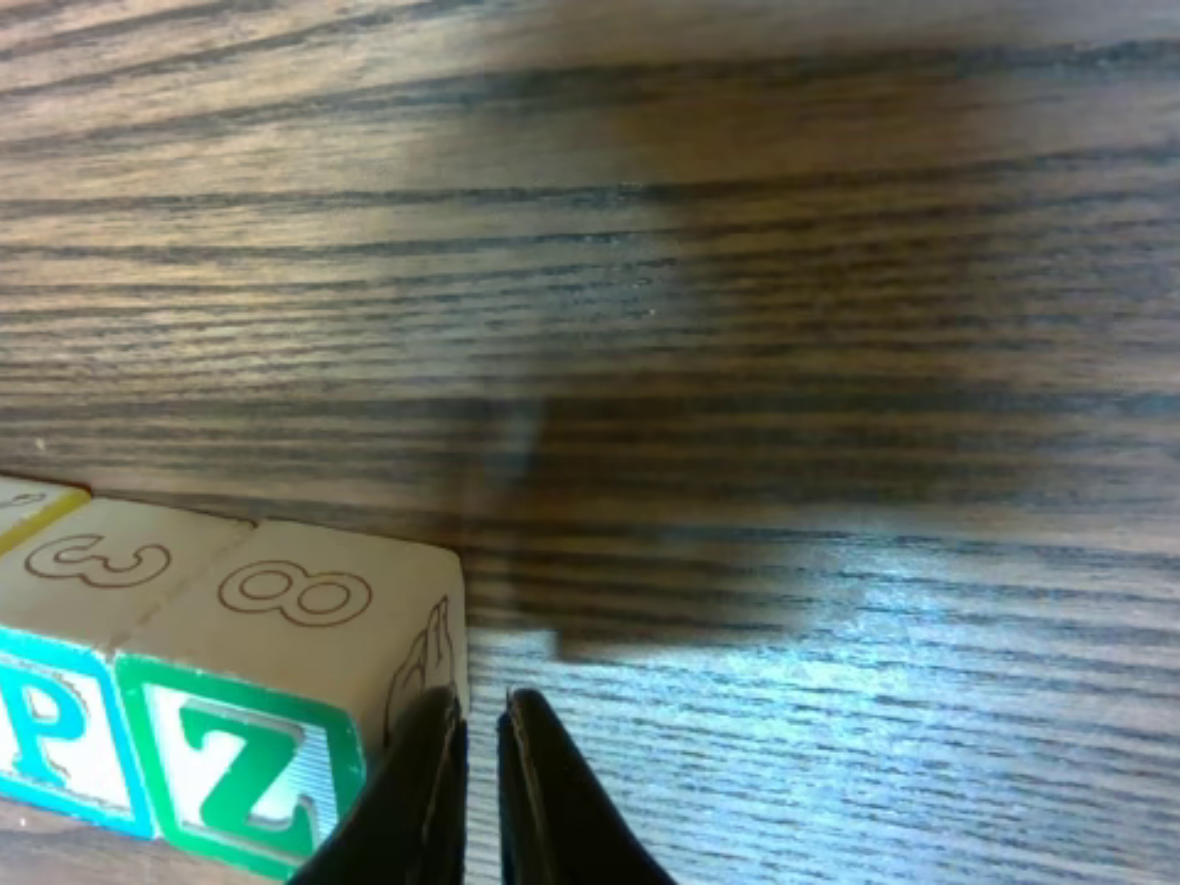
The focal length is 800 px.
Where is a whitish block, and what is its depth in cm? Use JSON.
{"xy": [28, 625], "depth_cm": 9.1}
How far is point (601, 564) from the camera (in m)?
0.097
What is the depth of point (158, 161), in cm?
9.5
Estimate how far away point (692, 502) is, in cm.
9.0
